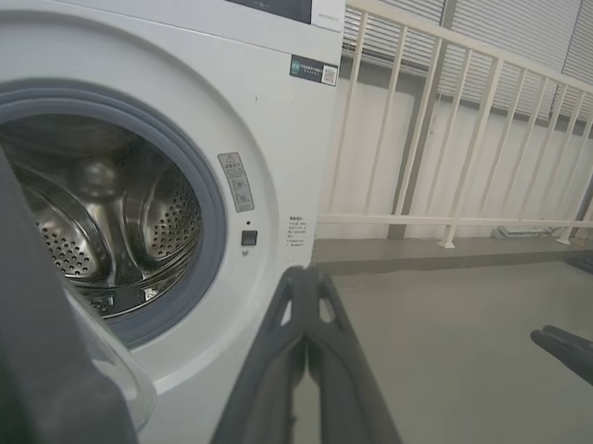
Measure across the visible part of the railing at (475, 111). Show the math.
True size ~ 74.0 cm
Edges: (432, 225), (500, 49)
Size in pixels = sqrt((500 - 432)**2 + (225 - 49)**2) = 189 px
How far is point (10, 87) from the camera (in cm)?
34.3
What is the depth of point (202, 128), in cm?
42.6
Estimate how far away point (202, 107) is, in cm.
42.0
